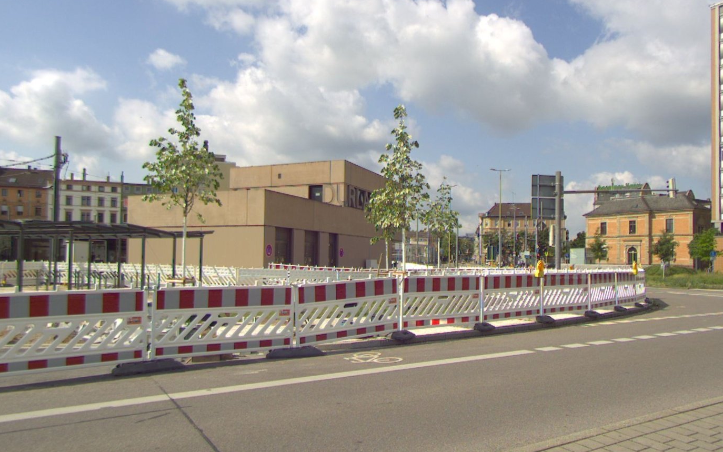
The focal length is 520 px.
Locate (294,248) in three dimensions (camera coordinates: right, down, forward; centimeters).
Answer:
(-367, 114, 2797)

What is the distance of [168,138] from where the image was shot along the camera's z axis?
42.1 feet

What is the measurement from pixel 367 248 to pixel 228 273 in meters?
17.1

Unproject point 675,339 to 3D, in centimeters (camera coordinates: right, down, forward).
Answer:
(545, 189, 911)

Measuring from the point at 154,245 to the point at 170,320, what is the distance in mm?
19877

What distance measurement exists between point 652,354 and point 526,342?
1877 millimetres

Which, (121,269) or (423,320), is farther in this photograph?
(121,269)

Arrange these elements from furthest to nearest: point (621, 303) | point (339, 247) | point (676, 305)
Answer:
point (339, 247) → point (676, 305) → point (621, 303)

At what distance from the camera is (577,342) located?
29.2ft

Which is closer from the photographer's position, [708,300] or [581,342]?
[581,342]

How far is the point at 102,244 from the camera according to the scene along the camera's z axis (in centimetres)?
3174

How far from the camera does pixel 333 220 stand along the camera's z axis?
106 feet

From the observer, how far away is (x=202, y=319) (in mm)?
11103

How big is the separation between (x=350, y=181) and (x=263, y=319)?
78.9 feet

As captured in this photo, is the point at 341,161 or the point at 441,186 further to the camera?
the point at 341,161

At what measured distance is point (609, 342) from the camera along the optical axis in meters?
8.78

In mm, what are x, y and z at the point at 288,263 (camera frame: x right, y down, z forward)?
(-3550, 1742, 24748)

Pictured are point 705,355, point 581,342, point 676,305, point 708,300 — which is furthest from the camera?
point 708,300

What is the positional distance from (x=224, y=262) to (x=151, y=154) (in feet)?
43.1

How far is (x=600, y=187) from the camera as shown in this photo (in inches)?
1160

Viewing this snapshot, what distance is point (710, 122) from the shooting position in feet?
254

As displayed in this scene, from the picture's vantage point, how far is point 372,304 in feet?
49.6

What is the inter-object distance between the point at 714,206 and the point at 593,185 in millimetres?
60509
